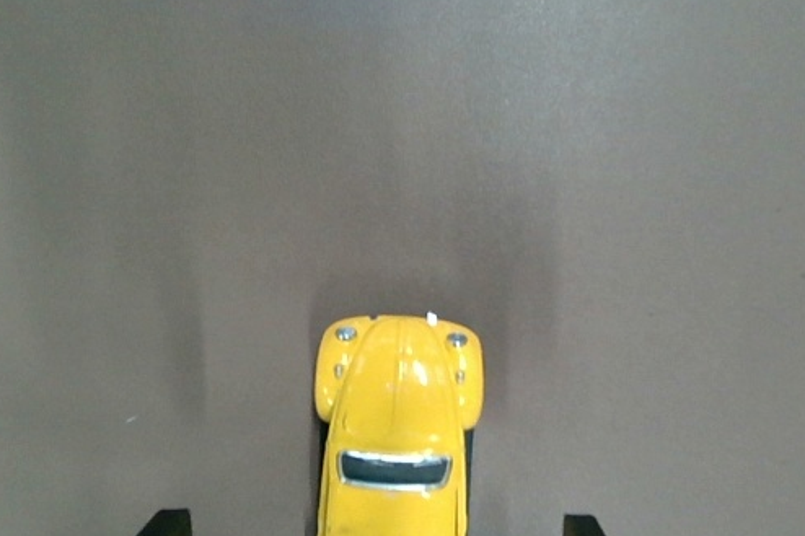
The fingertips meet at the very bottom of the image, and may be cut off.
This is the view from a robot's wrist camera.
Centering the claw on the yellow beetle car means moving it 0.1in right and 0.4in up.
